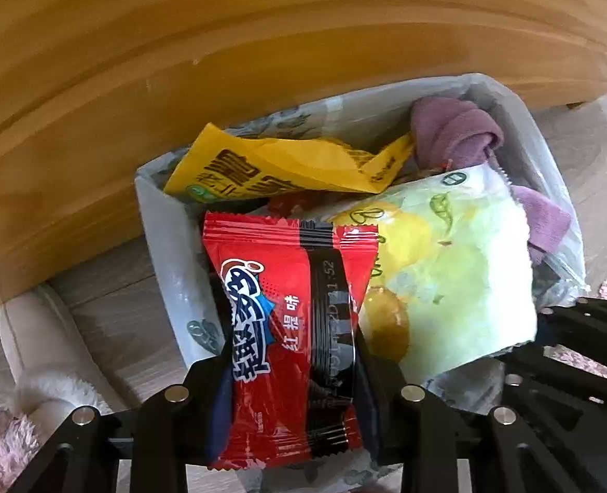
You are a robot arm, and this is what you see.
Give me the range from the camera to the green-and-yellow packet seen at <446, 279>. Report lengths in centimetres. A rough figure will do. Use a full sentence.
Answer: The camera sees the green-and-yellow packet seen at <446, 279> at a depth of 11 cm.
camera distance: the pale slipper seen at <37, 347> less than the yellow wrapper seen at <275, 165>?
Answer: no
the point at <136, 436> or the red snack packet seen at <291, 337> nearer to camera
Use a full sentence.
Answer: Out of the point at <136, 436> and the red snack packet seen at <291, 337>, closest to the camera is the point at <136, 436>.
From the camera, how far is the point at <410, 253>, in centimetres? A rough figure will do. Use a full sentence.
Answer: The depth of the point at <410, 253> is 13 cm.
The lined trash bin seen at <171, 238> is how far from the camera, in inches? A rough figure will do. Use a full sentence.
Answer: In this image, the depth of the lined trash bin seen at <171, 238> is roughly 6 in.
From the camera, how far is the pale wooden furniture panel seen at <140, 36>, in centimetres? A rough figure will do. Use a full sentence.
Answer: The depth of the pale wooden furniture panel seen at <140, 36> is 7 cm.
